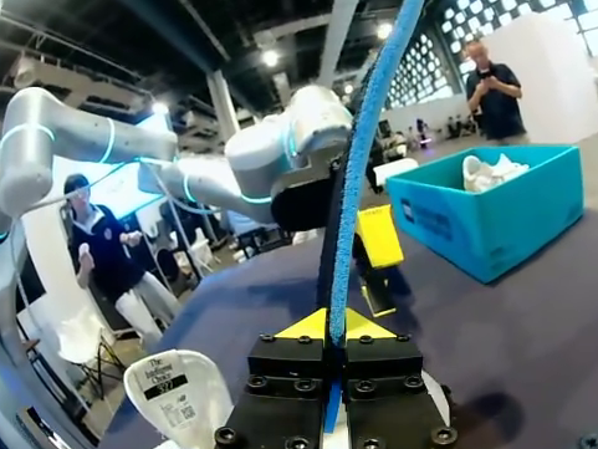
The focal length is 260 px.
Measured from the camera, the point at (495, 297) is 265 millimetres away.
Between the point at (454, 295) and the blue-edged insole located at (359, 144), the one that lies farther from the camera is the point at (454, 295).
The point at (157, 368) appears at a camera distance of 137 millimetres.
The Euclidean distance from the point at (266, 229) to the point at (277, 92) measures 5265 millimetres.
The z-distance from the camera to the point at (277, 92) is 7047 millimetres.
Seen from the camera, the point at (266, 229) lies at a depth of 3559 millimetres.
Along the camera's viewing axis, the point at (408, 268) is 447 millimetres out.
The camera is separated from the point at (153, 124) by 1775 millimetres.
